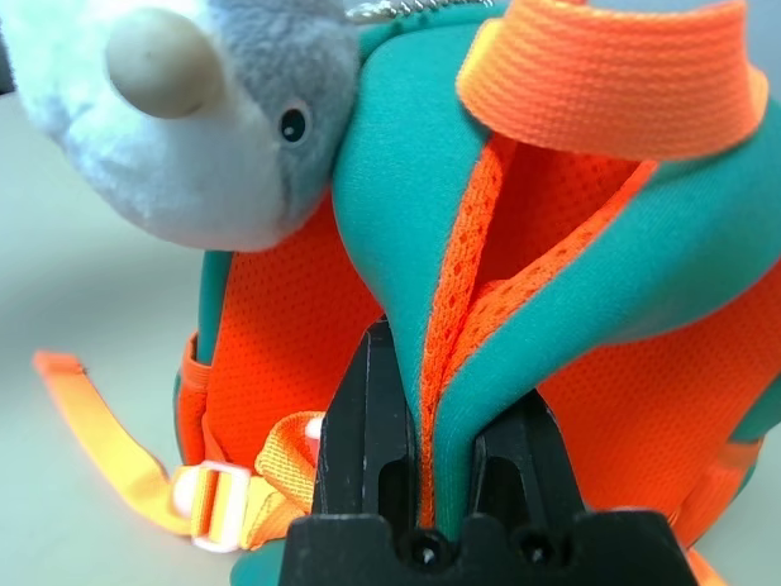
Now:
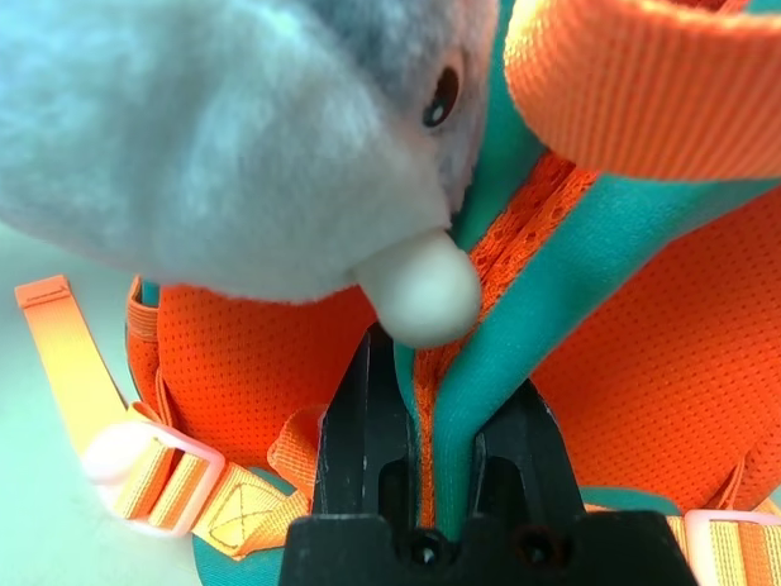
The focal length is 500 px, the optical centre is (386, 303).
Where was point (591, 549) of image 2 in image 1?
on the gripper
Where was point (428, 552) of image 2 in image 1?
on the gripper
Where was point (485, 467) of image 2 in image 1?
on the gripper
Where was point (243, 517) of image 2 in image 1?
out of view
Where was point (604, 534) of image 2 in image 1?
on the gripper
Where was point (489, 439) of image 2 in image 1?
on the gripper
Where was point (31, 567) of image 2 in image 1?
out of view
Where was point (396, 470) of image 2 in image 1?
on the gripper
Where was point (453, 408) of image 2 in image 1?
moved
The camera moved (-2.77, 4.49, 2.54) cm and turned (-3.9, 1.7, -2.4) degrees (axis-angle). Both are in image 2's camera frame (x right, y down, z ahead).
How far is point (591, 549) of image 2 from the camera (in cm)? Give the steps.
Match in image 1: it moves with the camera, so can't triangulate
Depth by eye ≈ 6.1 cm
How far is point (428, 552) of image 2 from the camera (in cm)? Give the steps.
Match in image 1: it moves with the camera, so can't triangulate
Depth by eye ≈ 6.5 cm
